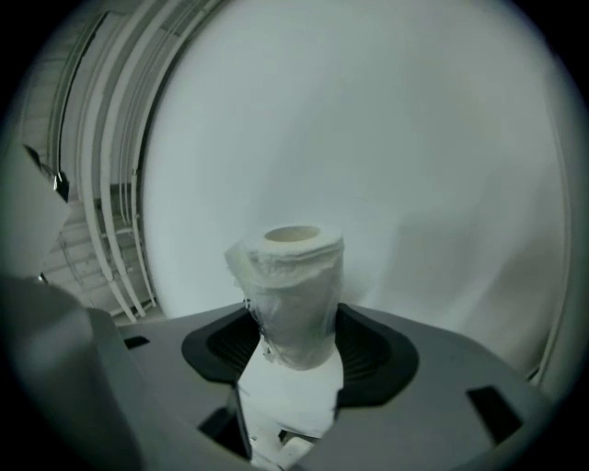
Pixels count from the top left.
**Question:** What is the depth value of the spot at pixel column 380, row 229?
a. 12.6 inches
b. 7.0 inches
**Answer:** b

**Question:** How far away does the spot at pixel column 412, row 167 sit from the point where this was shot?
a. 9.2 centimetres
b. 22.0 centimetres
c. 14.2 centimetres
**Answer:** c

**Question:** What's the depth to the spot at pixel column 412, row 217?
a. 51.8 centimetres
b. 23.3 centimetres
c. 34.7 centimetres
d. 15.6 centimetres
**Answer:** d

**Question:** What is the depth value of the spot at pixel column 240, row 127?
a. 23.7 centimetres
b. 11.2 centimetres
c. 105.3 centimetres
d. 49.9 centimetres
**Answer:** a

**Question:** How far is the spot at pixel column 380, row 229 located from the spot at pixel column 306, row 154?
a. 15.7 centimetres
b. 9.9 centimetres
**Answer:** a

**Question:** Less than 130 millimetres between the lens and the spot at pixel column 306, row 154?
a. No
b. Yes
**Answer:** a

